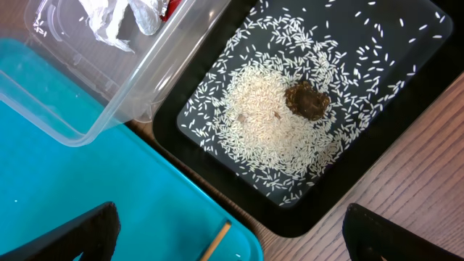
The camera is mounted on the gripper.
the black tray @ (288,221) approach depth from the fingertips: 0.12 m.
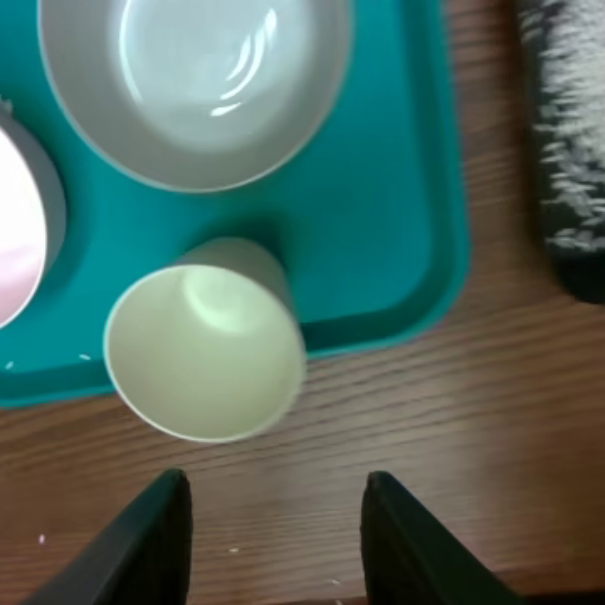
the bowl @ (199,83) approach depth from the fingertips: 0.20 m.
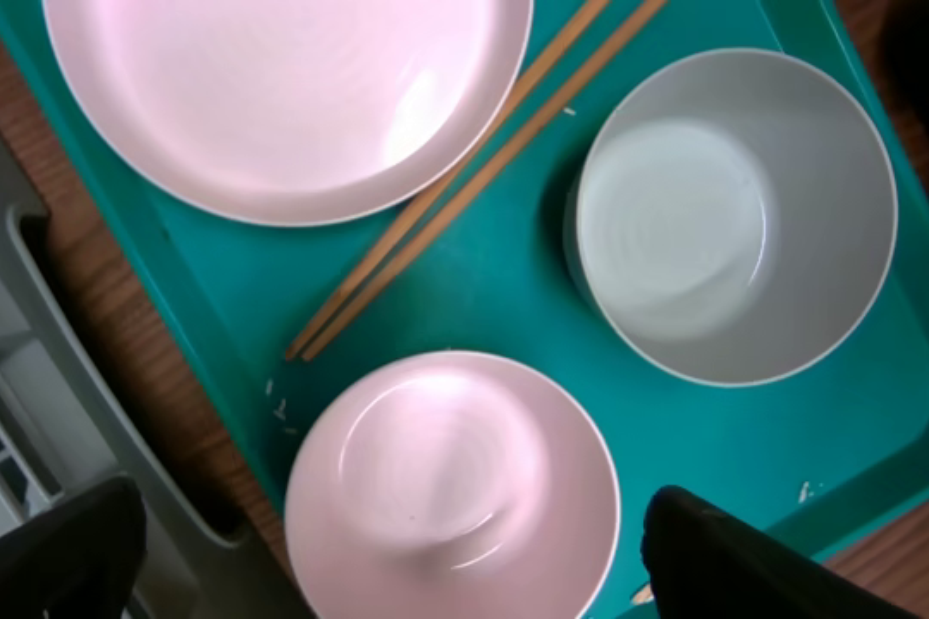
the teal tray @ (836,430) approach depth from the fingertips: 0.13 m.
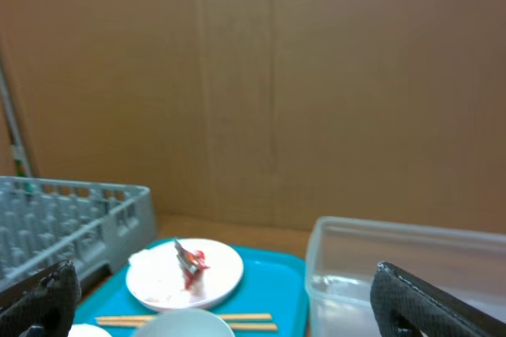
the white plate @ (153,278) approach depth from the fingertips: 0.30 m.
